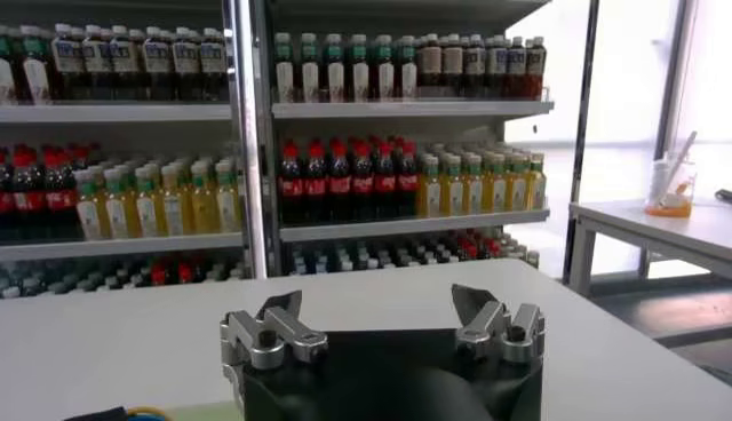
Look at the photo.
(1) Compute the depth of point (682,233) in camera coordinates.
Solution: The depth is 80 centimeters.
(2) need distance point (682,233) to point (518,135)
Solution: 89 centimeters or so.
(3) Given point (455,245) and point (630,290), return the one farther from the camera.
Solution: Farther: point (630,290)
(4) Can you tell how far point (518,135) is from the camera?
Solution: It's about 160 centimeters away.
